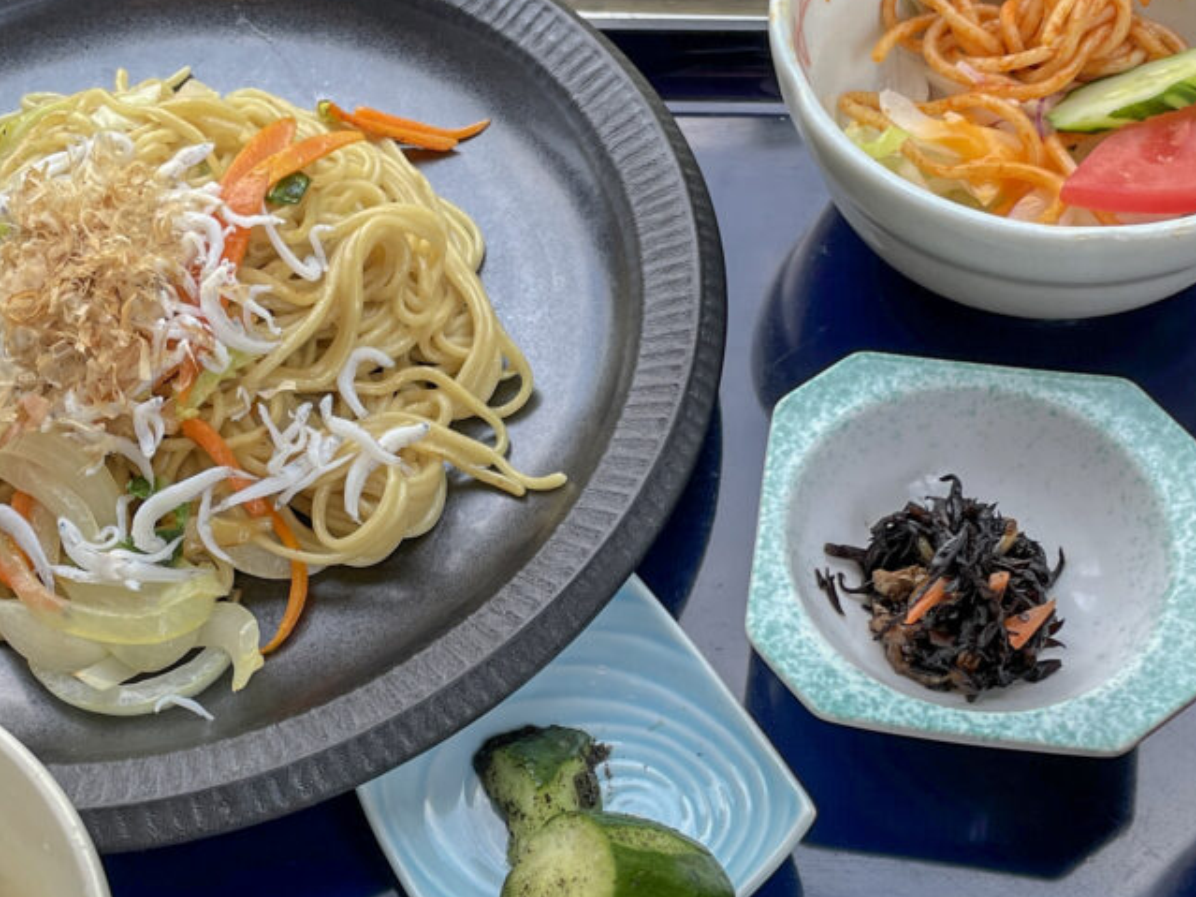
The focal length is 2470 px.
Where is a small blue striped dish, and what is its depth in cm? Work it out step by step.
Position in the image: (642, 774)
Opposite edges: (405, 886), (742, 710)
Apparent span = √((742 − 405)² + (886 − 710)²) = 380 px
Actual span ≈ 7.2 cm
Distance from the camera = focal length × actual span / apparent span = 2470 × 7.2 / 380 = 46.8 cm
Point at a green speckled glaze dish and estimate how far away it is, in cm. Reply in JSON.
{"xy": [1049, 487], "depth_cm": 48.8}
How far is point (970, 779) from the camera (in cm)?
47.1
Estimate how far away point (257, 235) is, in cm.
52.5
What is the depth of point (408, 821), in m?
0.462
